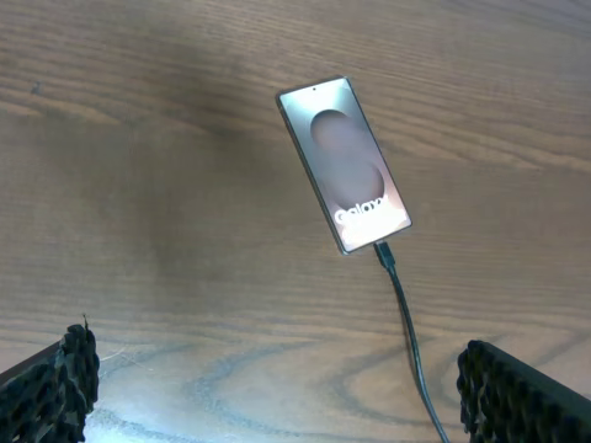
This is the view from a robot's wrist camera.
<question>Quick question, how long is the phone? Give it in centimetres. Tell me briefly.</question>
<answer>Roughly 16.1 cm at its longest.</answer>
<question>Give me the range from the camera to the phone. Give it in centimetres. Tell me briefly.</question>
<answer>37.3 cm, roughly.</answer>
